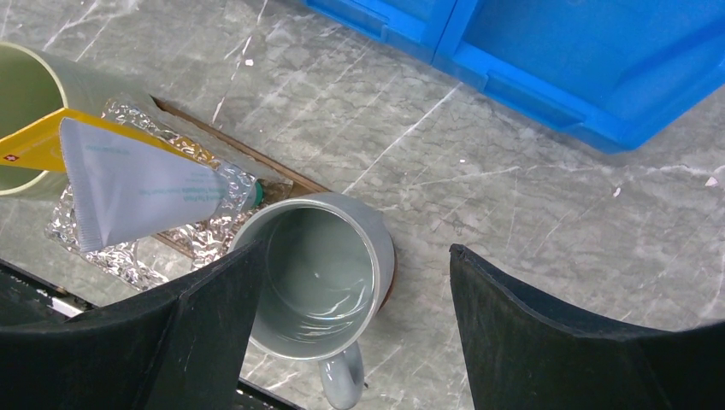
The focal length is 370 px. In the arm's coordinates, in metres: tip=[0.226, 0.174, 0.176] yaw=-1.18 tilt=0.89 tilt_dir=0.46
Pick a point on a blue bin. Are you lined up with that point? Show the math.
Blue bin: at (603, 66)
Going straight down, the gripper lands at: (367, 239)
Error right in the image: about 0.182 m
Error up in the image: about 0.133 m
Image right, in the arm's axes = (cos(yaw), sin(yaw)) = (cos(-1.18), sin(-1.18)) = (0.381, -0.925)
Image up, in the arm's axes = (-sin(yaw), cos(yaw)) = (0.925, 0.381)
Move = error right * image right + error up * image up = 0.182 * (0.381, -0.925) + 0.133 * (0.925, 0.381) = (0.192, -0.118) m
Target = tip + move = (0.226, 0.174) + (0.192, -0.118) = (0.418, 0.056) m
Distance to move = sqrt(0.192^2 + (-0.118)^2) = 0.225 m
Lined up (within 0.02 m)? 0.225 >= 0.02, so no
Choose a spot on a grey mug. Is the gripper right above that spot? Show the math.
Grey mug: at (323, 232)
Going straight down, the gripper lands at: (367, 239)
Error right in the image: about -0.042 m
Error up in the image: about -0.001 m
Image right, in the arm's axes = (cos(yaw), sin(yaw)) = (cos(-1.18), sin(-1.18)) = (0.381, -0.925)
Image up, in the arm's axes = (-sin(yaw), cos(yaw)) = (0.925, 0.381)
Move = error right * image right + error up * image up = -0.042 * (0.381, -0.925) + (-0.001) * (0.925, 0.381) = (-0.017, 0.038) m
Target = tip + move = (0.226, 0.174) + (-0.017, 0.038) = (0.209, 0.212) m
Distance to move = sqrt((-0.017)^2 + 0.038^2) = 0.042 m
Lined up (within 0.02 m)? 0.042 >= 0.02, so no
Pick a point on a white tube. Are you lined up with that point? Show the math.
White tube: at (147, 191)
Going straight down, the gripper lands at: (367, 239)
Error right in the image: about -0.094 m
Error up in the image: about 0.025 m
Image right, in the arm's axes = (cos(yaw), sin(yaw)) = (cos(-1.18), sin(-1.18)) = (0.381, -0.925)
Image up, in the arm's axes = (-sin(yaw), cos(yaw)) = (0.925, 0.381)
Move = error right * image right + error up * image up = -0.094 * (0.381, -0.925) + 0.025 * (0.925, 0.381) = (-0.013, 0.096) m
Target = tip + move = (0.226, 0.174) + (-0.013, 0.096) = (0.213, 0.270) m
Distance to move = sqrt((-0.013)^2 + 0.096^2) = 0.097 m
Lined up (within 0.02 m)? 0.097 >= 0.02, so no
